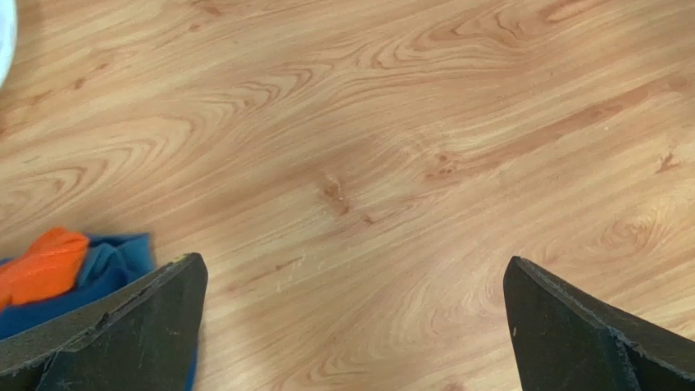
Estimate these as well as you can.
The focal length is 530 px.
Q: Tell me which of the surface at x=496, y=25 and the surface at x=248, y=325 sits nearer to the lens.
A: the surface at x=248, y=325
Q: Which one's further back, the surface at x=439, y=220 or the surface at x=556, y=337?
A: the surface at x=439, y=220
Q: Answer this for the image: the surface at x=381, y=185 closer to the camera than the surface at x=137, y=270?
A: no
